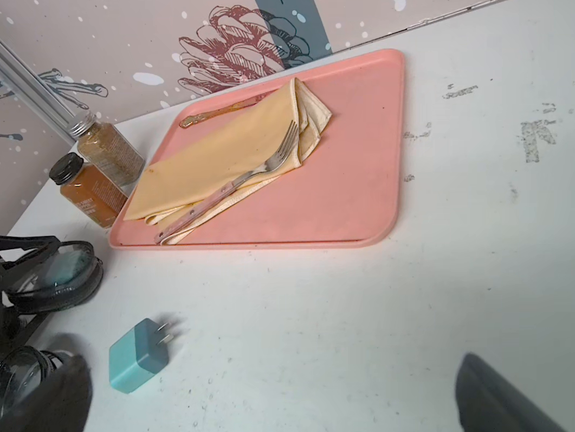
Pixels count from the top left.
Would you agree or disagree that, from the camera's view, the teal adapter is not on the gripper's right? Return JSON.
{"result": "agree"}

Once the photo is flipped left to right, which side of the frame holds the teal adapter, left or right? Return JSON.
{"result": "right"}

